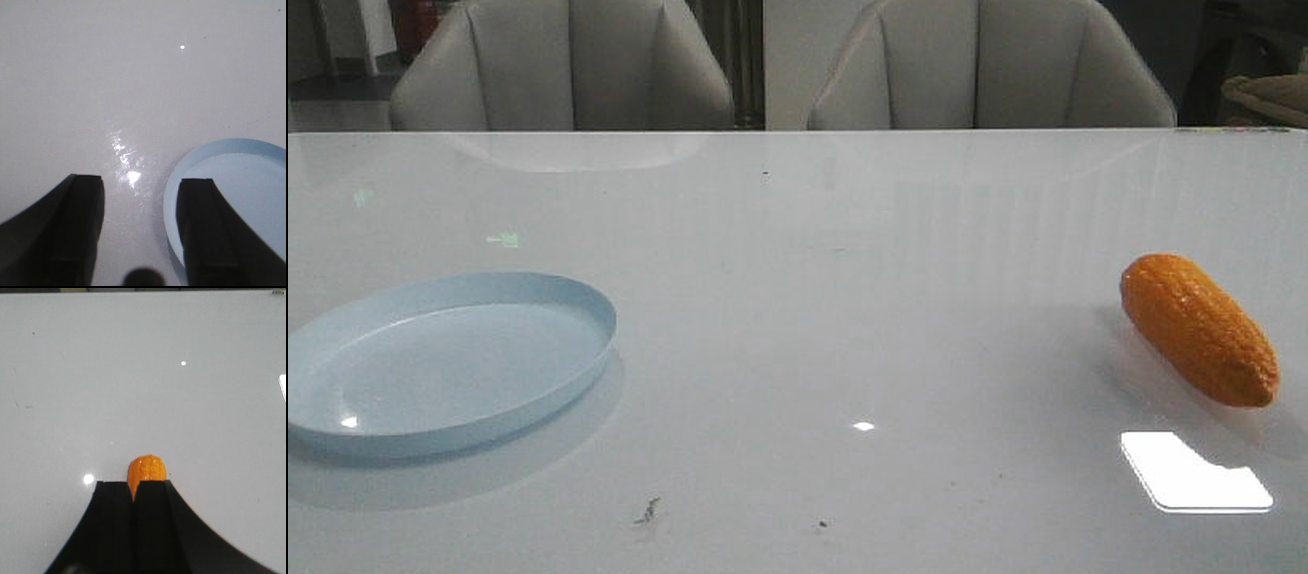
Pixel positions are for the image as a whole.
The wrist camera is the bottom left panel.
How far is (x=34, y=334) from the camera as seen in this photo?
582 mm

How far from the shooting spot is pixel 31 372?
19.77 inches

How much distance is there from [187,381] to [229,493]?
0.660 feet

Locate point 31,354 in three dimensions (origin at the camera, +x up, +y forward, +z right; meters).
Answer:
(0.142, 0.537, -0.207)

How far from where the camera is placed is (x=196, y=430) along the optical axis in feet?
1.34

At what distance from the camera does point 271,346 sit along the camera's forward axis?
530mm

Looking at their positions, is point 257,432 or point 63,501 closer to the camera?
point 63,501

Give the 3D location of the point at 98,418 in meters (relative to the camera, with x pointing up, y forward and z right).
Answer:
(0.019, 0.428, -0.065)

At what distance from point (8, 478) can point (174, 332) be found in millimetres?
398

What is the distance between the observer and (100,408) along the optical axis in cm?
44.2

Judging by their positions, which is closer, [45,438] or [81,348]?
[45,438]

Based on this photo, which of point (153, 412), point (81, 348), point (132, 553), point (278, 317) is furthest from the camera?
point (278, 317)

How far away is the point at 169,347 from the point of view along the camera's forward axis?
539mm

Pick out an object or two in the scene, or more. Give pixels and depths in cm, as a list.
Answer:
- corn [146,467]: 32.1 cm

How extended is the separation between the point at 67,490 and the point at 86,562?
293mm

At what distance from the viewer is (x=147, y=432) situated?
0.41 meters

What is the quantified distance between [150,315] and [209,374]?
21.6 centimetres

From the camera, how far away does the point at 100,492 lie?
0.11 meters
